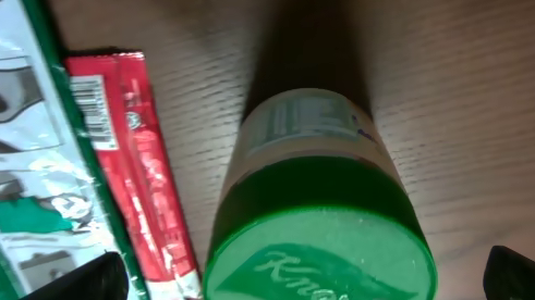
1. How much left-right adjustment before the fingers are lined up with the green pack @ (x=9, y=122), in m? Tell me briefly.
Something like 0.121 meters to the left.
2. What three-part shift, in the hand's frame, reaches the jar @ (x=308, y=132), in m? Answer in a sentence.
Go 0.003 meters to the right, 0.030 meters up and 0.033 meters forward.
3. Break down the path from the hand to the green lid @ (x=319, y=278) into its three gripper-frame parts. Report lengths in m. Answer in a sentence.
Travel 0.005 meters to the right, 0.003 meters up and 0.001 meters back.
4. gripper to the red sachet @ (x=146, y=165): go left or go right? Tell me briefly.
Hmm, left.
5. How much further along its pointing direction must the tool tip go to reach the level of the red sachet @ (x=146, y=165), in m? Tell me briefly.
Still 0.077 meters.
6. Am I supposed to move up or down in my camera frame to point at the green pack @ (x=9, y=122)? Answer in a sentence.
That's a move up.
